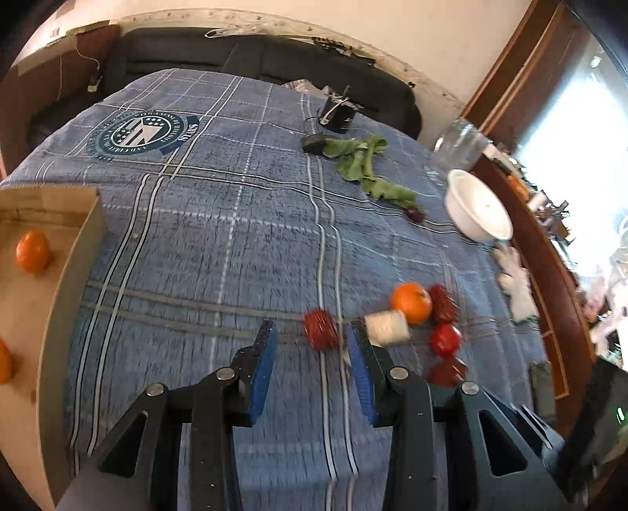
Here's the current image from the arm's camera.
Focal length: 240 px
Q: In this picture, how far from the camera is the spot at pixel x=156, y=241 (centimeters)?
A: 15.3
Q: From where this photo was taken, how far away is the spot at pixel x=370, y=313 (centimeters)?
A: 18.7
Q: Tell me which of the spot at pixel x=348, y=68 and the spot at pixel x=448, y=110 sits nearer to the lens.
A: spot at pixel x=348, y=68
